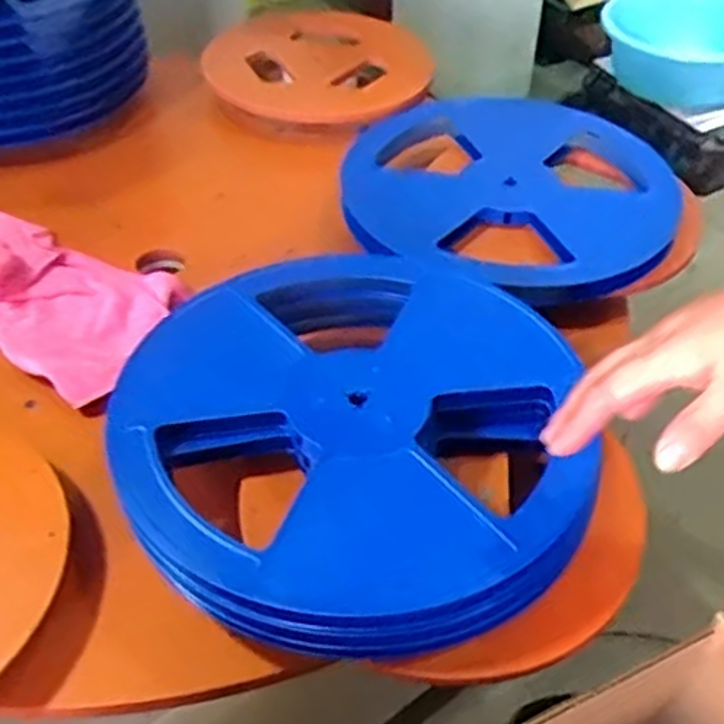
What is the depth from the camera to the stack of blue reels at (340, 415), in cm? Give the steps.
Edges: (107, 456), (599, 456)
True size across the line of sight ≈ 34.5 cm
Size in the image = 599 - 107 = 492 px
Focal length ≈ 870 px
Distance = focal length * true size / size in the image = 870 * 34.5 / 492 = 61.0 cm
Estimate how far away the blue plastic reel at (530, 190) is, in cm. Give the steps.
Edges: (351, 144), (670, 250)
True size across the line of sight ≈ 33.2 cm
Size in the image = sqrt((670 - 351)^2 + (250 - 144)^2) = 336 px
Distance = focal length * true size / size in the image = 870 * 33.2 / 336 = 86.0 cm
